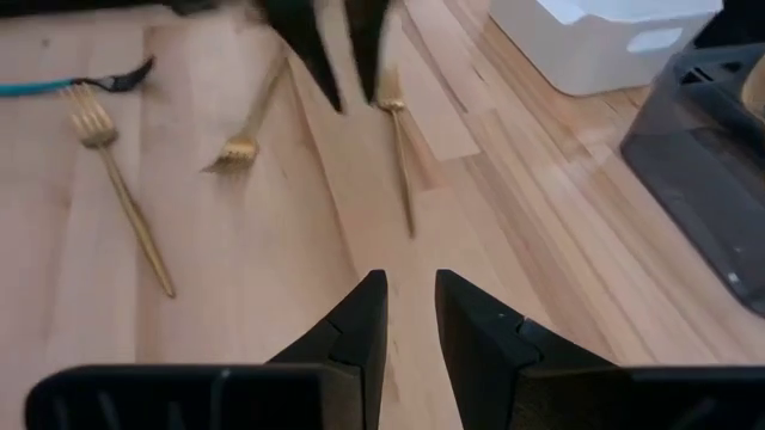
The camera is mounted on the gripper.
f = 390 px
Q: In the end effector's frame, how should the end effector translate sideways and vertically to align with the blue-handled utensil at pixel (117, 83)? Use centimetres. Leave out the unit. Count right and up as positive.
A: (-24.9, 4.7)
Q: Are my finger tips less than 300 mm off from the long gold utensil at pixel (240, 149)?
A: Yes
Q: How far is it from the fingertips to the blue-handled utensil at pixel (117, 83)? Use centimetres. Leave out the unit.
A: 37.2
